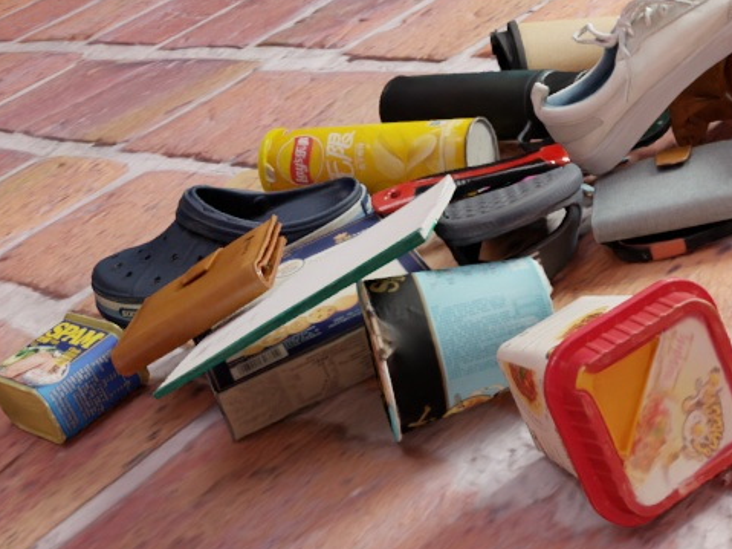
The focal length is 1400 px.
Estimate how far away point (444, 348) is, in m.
0.869
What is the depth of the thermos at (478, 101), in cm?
131.2
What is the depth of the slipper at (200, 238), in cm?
119.5
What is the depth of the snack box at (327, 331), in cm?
106.8
